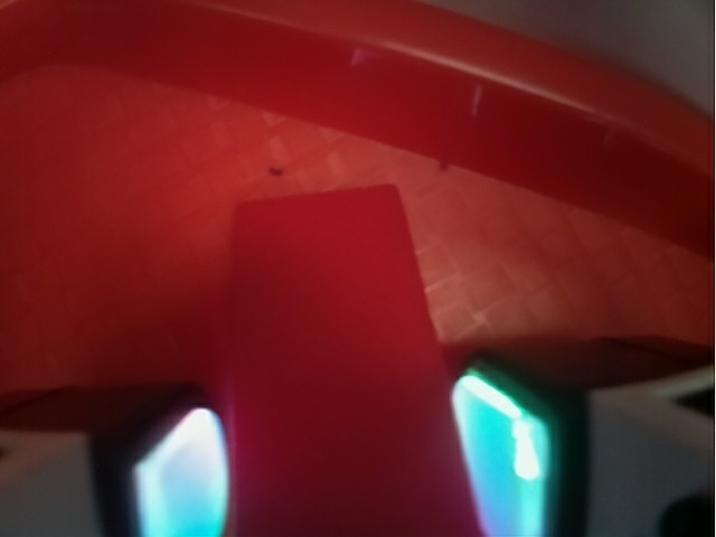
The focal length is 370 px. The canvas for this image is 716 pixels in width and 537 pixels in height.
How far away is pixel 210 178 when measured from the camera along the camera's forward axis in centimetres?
7.1

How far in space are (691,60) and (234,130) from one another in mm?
98

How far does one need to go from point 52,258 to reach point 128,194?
19mm

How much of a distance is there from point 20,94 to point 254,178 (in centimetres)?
5.7

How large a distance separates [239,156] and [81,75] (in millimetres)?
41

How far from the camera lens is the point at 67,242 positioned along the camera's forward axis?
68mm

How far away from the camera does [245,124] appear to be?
73 mm

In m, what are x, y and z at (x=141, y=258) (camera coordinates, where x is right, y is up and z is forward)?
(-0.037, 0.003, 0.068)

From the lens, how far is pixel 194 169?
7.1 cm

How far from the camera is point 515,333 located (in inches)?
2.66

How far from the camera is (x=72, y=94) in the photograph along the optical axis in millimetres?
73

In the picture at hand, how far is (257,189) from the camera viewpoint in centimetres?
7.0

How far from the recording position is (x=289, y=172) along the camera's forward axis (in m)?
0.071

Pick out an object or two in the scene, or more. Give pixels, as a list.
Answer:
- dark red block [330,369]

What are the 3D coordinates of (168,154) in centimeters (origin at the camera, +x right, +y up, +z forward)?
(-3.4, 2.3, 7.1)
